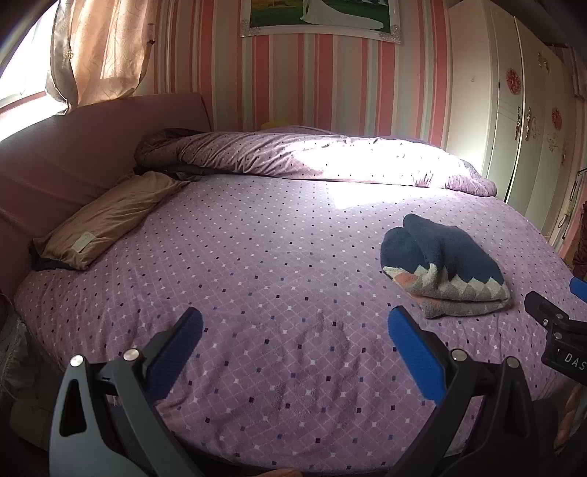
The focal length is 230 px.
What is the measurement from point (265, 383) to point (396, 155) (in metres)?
1.176

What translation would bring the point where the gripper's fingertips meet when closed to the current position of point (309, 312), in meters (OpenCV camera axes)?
(0.026, 0.090, 0.251)

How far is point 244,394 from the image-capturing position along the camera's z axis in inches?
10.39

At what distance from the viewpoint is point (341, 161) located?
96.5 cm

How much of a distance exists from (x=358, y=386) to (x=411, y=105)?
6.785 feet

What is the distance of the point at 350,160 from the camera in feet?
3.175

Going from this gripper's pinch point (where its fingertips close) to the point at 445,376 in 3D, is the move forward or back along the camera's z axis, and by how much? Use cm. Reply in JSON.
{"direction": "back", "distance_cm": 7.3}

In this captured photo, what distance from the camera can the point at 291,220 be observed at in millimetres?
681

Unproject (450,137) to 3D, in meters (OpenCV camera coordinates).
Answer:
(1.417, -0.945, 1.532)

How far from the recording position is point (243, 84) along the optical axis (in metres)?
1.573

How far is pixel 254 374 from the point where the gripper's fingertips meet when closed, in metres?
0.236

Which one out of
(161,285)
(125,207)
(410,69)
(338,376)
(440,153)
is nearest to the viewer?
(338,376)

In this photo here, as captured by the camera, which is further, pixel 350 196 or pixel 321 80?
pixel 321 80

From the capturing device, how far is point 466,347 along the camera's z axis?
285 mm

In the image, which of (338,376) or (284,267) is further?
(284,267)

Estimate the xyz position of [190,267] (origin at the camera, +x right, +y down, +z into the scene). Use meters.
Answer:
(-0.235, 0.060, 0.472)

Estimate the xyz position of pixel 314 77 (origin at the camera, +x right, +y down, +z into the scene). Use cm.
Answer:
(17.0, -134.5, 149.9)

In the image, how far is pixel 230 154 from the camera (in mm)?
979

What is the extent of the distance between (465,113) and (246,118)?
6.188 feet

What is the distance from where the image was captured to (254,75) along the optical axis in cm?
152.1

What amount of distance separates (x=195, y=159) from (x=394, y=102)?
1.635m

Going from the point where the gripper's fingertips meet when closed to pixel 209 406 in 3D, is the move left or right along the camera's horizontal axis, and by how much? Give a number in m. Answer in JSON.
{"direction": "left", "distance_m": 0.121}

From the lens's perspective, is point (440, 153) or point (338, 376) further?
point (440, 153)

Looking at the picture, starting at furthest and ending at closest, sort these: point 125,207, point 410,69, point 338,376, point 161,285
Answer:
point 410,69
point 125,207
point 161,285
point 338,376

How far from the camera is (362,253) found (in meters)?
0.540

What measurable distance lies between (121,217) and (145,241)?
168mm

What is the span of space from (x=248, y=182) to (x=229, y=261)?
0.553m
